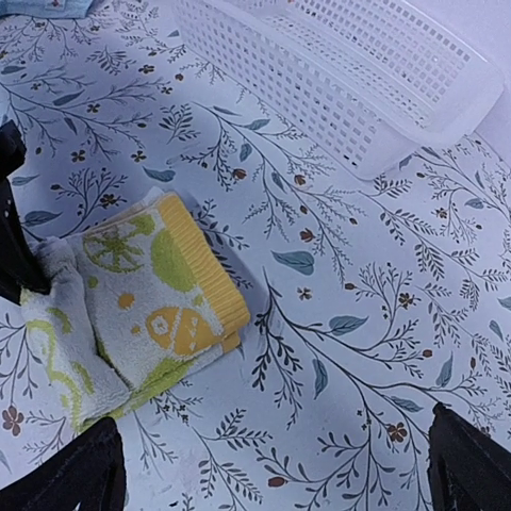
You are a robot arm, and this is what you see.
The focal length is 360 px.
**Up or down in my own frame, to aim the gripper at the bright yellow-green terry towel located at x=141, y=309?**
The gripper should go down.

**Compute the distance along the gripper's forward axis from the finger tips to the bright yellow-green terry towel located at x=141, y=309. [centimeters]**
Close to 11.2 cm.

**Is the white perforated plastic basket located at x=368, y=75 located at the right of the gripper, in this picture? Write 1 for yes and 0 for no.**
1

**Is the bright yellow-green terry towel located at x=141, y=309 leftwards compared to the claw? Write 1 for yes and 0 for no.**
1

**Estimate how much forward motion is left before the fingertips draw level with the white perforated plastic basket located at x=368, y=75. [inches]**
Something like 16.0 in.

